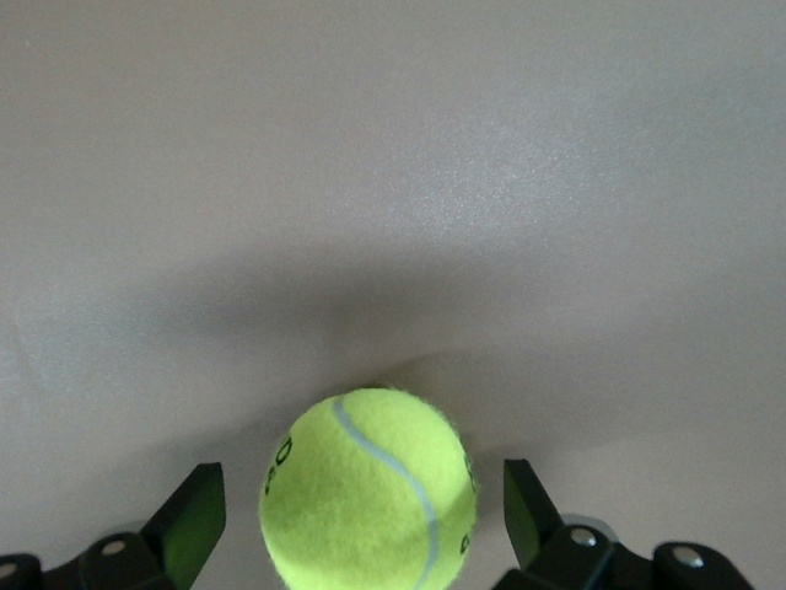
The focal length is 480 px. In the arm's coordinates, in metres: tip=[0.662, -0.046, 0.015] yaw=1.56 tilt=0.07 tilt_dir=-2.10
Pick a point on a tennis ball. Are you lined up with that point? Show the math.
Tennis ball: pixel (366, 497)
Going straight down, the gripper lands at: (364, 470)
Offset right in the image ≈ 0.005 m
Offset up in the image ≈ 0.010 m, ignoring height (the point only appears below the landing spot because of the viewpoint)
Image right, in the arm's axes = (cos(yaw), sin(yaw)) = (cos(1.56), sin(1.56)) = (0.011, 1.000)
Image up, in the arm's axes = (-sin(yaw), cos(yaw)) = (-1.000, 0.011)
Move = offset right · image right + offset up · image up = 0.005 · (0.011, 1.000) + 0.010 · (-1.000, 0.011) = (-0.010, 0.005) m
New position = tip + move = (0.662, -0.046) + (-0.010, 0.005) = (0.652, -0.041) m
Length of the move = √((-0.010)² + 0.005²) = 0.011 m
Lined up (within 0.02 m)? 0.011 < 0.02, so yes
